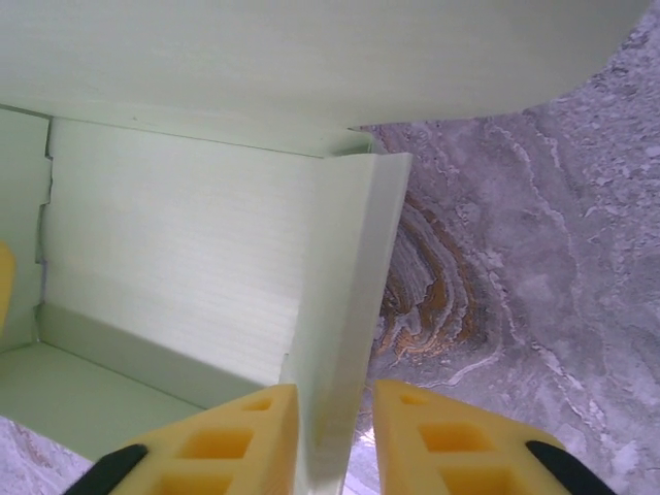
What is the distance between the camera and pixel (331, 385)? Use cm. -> Around 8.5 cm.
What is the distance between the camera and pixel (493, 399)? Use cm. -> Around 12.2 cm.
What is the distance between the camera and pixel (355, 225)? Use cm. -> Around 8.5 cm.
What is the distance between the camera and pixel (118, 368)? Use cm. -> Around 16.6 cm.
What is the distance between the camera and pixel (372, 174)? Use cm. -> Around 8.0 cm.
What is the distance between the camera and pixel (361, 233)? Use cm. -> Around 8.2 cm.
